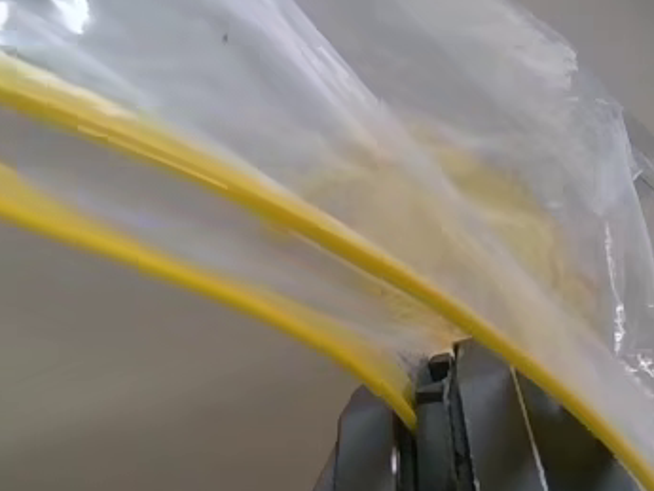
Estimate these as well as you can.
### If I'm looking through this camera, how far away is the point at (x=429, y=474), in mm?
It's 68 millimeters away.

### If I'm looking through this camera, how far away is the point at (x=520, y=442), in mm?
I'd say 65 millimeters.

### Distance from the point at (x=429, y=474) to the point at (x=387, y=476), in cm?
Roughly 0.4 centimeters in a straight line.

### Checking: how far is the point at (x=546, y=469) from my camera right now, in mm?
Depth: 62 millimeters.

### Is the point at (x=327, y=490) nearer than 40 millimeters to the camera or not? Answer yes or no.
no

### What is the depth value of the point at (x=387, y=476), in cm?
6.8 centimeters.

